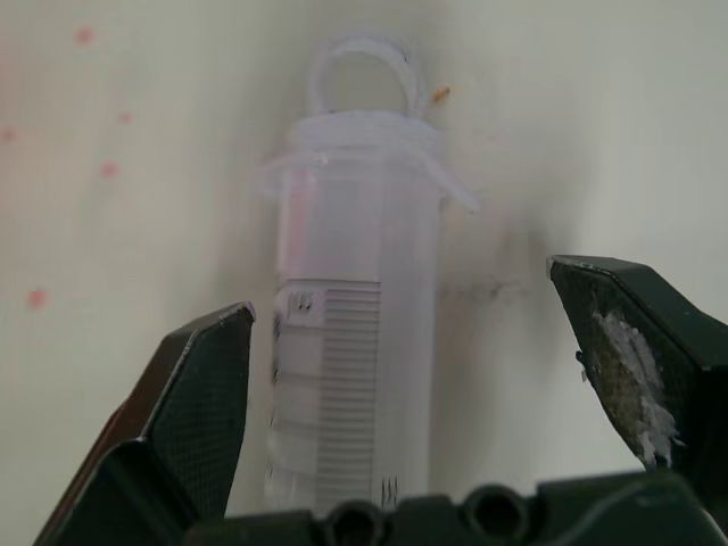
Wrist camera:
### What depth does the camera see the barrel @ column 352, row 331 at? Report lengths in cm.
9.1

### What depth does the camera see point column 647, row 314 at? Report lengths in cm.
6.7

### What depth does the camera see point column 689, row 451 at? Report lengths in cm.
6.2

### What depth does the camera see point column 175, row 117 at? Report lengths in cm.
12.8

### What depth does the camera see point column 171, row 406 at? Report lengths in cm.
6.5

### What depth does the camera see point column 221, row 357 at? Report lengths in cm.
8.7

